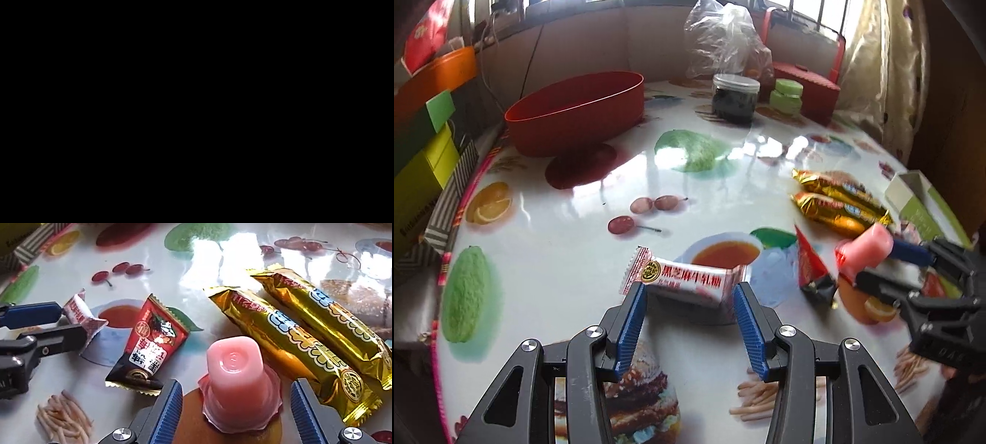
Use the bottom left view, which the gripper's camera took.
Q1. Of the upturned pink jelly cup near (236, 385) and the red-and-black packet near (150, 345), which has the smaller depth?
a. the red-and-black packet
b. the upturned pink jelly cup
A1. b. the upturned pink jelly cup

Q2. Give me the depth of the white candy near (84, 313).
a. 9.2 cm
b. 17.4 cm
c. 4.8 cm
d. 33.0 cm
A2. b. 17.4 cm

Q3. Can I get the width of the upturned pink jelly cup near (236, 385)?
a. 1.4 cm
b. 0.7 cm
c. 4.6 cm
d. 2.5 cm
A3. c. 4.6 cm

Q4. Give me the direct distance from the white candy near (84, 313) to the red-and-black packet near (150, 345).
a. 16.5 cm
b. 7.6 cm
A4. b. 7.6 cm

